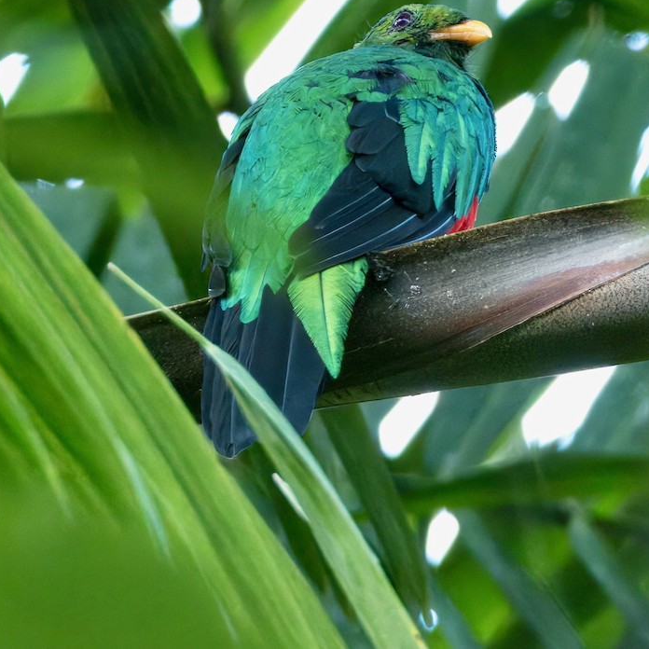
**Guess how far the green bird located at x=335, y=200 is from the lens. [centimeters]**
That's 103.1 cm.

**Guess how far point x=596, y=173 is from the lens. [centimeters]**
That's 106.2 cm.

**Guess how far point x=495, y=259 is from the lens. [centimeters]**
That's 70.0 cm.

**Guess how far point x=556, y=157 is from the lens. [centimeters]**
That's 108.0 cm.

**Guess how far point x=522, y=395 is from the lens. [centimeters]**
That's 106.8 cm.

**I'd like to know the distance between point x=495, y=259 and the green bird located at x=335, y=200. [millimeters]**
Best guess: 338 mm.

